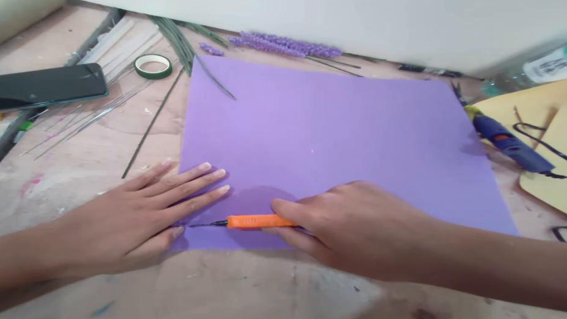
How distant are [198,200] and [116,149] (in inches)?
5.33

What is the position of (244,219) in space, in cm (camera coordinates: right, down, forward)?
(-3.7, 7.7, 17.7)

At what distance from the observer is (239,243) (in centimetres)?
19.8

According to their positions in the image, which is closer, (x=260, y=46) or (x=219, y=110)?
(x=219, y=110)

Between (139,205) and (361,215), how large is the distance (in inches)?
7.47

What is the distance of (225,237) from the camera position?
0.194 metres

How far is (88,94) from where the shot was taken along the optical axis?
0.190 m

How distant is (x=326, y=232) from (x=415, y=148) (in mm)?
276

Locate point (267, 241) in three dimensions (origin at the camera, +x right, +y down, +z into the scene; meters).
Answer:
(-0.018, 0.121, 0.211)

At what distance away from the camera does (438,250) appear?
0.511 feet

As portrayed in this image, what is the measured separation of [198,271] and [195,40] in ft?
1.487

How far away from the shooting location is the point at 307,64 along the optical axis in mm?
387

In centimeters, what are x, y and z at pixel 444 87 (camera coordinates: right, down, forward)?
(26.9, -16.7, 46.2)

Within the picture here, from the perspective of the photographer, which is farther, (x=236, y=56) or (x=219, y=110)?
(x=236, y=56)

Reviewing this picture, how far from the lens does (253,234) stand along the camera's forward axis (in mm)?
208

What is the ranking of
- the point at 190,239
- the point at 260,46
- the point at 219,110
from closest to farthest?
the point at 190,239 < the point at 219,110 < the point at 260,46

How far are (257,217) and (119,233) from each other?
0.407ft

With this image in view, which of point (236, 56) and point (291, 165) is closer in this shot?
point (291, 165)

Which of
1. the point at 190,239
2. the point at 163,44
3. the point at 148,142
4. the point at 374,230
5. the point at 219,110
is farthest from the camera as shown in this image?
the point at 163,44

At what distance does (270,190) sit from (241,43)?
1.125 ft

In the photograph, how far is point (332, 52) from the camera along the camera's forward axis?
0.407 m

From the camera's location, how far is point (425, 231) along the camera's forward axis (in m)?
0.162

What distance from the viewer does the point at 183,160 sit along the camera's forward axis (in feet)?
0.721
